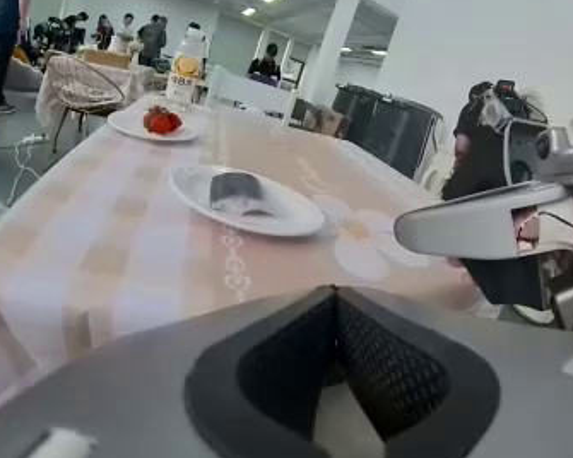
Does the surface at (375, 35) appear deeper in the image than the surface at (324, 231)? Yes
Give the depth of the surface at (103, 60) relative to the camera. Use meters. 1.32 m
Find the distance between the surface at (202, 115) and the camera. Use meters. 0.59 m
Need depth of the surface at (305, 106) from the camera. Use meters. 2.92 m
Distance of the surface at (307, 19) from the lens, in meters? 3.48 m
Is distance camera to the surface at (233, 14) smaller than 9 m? Yes
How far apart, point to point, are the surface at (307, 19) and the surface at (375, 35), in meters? 1.25 m
